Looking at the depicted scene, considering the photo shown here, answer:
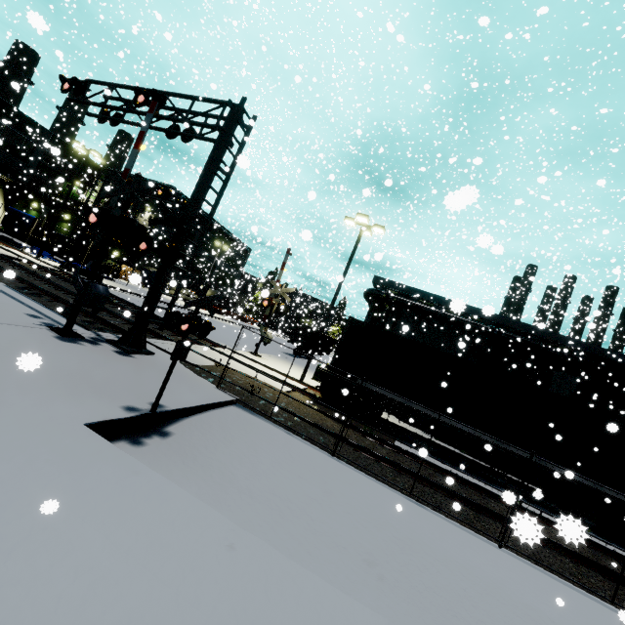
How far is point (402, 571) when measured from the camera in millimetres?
5086

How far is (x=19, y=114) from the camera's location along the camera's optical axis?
40.0 metres

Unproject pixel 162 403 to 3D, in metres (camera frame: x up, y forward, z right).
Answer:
(-2.02, 6.90, -3.31)

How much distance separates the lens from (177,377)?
30.1 feet

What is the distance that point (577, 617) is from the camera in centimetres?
546

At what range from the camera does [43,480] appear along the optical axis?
3475 mm

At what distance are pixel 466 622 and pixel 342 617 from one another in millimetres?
2722

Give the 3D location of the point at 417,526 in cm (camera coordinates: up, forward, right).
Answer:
(-437, 637, 214)

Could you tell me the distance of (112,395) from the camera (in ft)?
20.7

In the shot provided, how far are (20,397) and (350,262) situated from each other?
15412 mm

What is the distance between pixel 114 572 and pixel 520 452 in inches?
519

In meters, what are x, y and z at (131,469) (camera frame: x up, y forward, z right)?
(-2.15, 4.29, -2.48)

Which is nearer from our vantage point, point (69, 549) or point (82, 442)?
point (69, 549)

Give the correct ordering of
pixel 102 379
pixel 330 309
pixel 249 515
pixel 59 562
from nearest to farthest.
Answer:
pixel 59 562
pixel 249 515
pixel 102 379
pixel 330 309

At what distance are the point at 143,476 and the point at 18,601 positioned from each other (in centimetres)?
193

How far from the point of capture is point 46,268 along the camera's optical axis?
20578 millimetres

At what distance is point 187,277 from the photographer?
178ft

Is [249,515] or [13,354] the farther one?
[13,354]

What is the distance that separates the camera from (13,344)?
6.82 meters

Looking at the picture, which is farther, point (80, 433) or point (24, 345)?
point (24, 345)

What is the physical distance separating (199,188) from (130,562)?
10.0m

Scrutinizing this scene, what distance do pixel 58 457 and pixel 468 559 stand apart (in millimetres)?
7065

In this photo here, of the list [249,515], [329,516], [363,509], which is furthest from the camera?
[363,509]
